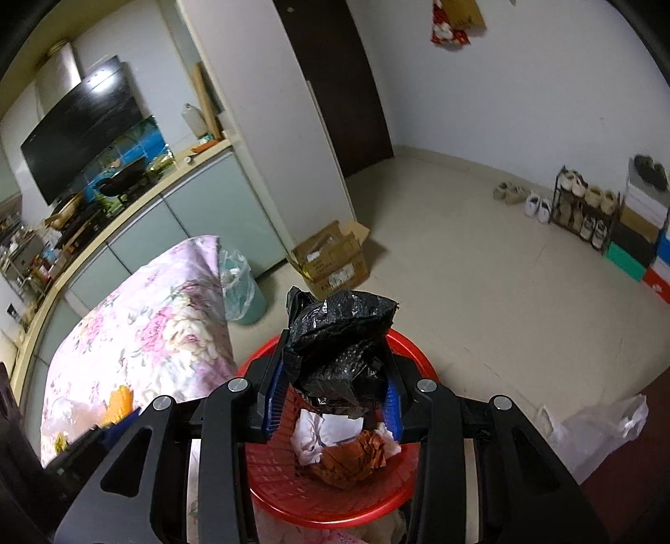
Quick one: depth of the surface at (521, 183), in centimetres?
around 126.4 centimetres
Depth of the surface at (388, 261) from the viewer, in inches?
around 48.3 inches
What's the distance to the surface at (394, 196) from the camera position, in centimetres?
around 162.9 centimetres
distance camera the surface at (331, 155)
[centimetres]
around 96.4 centimetres
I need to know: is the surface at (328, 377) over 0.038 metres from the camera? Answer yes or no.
yes
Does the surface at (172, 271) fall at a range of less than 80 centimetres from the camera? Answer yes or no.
yes
